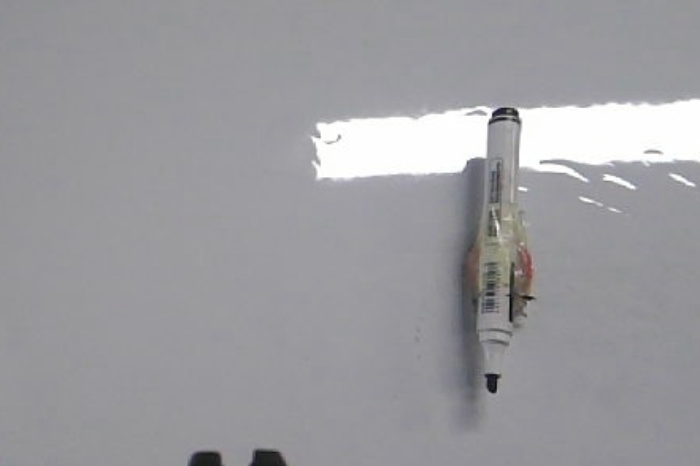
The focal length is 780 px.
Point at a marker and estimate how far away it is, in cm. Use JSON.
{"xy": [505, 260], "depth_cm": 34.5}
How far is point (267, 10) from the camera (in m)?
0.422
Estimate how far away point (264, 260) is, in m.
0.370
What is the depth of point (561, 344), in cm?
35.5
